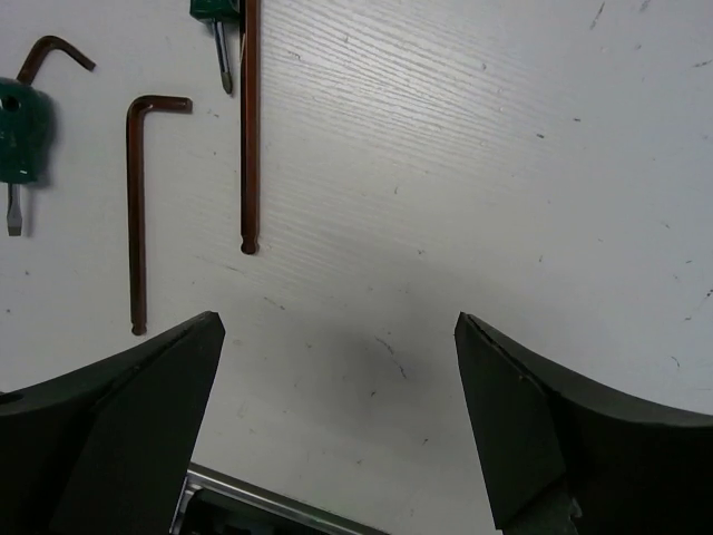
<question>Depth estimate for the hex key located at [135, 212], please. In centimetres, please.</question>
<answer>28.3 cm.</answer>
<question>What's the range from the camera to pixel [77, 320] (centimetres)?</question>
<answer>31.0 cm.</answer>
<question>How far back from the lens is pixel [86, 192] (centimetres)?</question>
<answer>28.8 cm.</answer>
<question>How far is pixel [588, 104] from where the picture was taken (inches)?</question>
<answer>9.9 in.</answer>
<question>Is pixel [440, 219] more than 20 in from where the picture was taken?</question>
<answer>No.</answer>
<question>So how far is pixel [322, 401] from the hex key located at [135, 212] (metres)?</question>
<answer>0.179 m.</answer>
